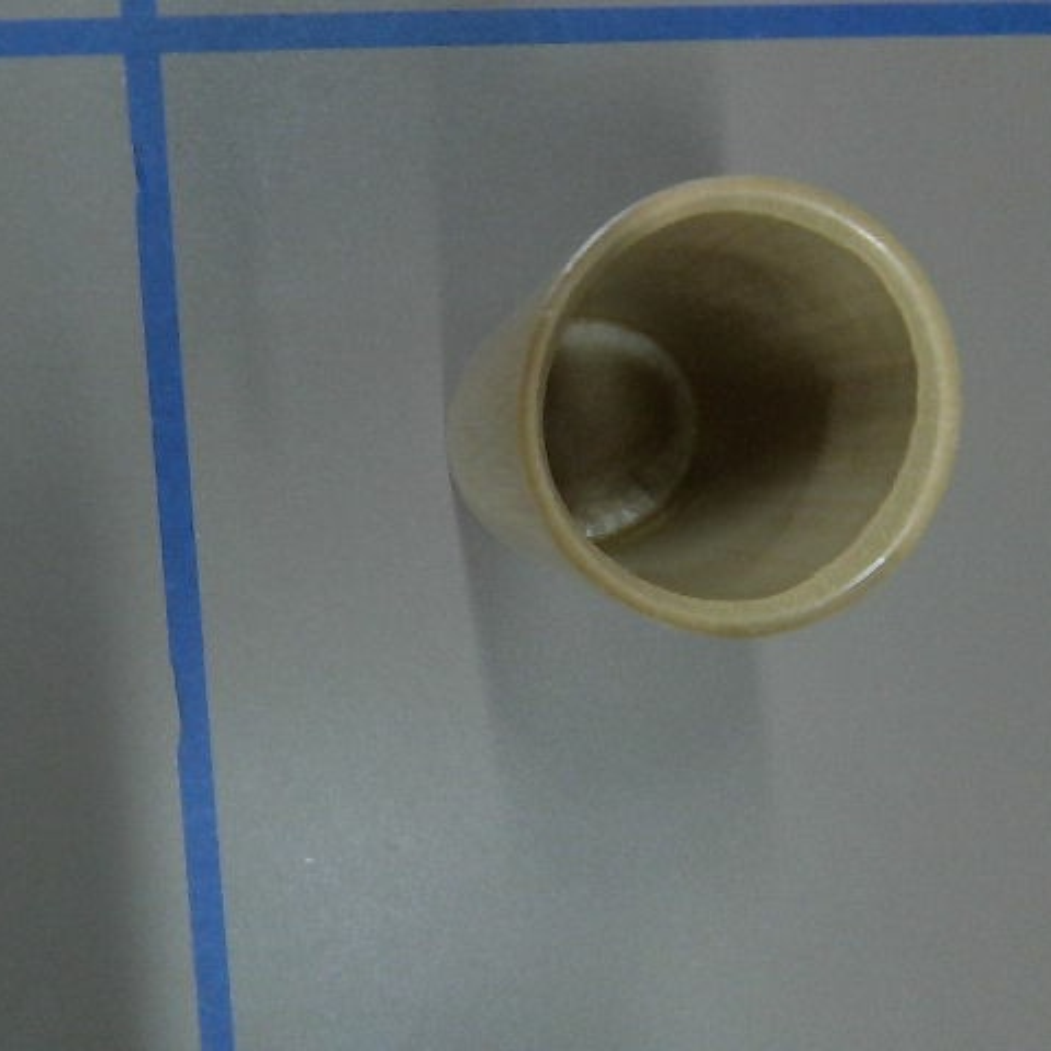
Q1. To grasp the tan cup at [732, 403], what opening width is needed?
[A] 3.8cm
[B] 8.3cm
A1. B

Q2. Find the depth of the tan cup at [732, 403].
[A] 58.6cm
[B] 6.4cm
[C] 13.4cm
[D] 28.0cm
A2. D

